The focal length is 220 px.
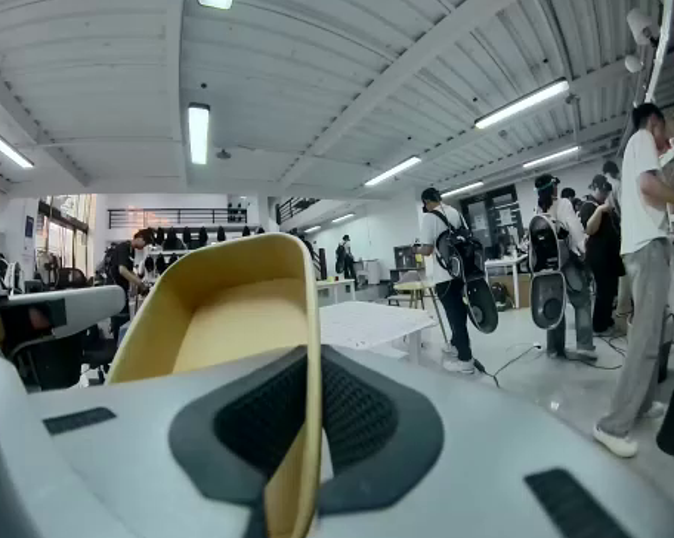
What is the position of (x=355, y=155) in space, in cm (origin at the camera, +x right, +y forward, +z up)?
(37.4, 376.7, 205.5)

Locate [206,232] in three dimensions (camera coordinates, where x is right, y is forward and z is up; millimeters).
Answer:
(-2146, 3264, 552)

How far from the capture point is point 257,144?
288.5 centimetres

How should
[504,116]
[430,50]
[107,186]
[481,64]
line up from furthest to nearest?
1. [107,186]
2. [504,116]
3. [481,64]
4. [430,50]

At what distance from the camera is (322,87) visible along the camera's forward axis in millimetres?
1945

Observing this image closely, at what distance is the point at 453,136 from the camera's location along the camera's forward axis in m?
3.26

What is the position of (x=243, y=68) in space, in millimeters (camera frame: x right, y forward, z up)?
(-847, 1465, 1855)

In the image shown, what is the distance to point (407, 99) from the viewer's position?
2.26m

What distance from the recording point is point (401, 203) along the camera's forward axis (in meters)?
5.47

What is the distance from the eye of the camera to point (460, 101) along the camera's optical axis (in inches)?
89.49

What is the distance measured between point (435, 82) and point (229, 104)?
2.39 meters

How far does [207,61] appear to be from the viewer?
49.67 inches

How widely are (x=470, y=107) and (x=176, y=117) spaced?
3.73 meters

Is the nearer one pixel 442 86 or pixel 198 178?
pixel 442 86

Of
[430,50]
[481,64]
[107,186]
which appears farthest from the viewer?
[107,186]

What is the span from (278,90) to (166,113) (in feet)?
4.49

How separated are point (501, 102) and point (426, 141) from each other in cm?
137.8

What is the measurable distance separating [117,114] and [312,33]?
2.36 meters

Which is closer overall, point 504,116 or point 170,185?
point 504,116

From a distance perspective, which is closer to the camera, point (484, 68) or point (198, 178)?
point (484, 68)

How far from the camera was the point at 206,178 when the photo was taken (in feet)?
12.30

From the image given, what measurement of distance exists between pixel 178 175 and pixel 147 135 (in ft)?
4.70

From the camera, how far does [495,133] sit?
3108 mm
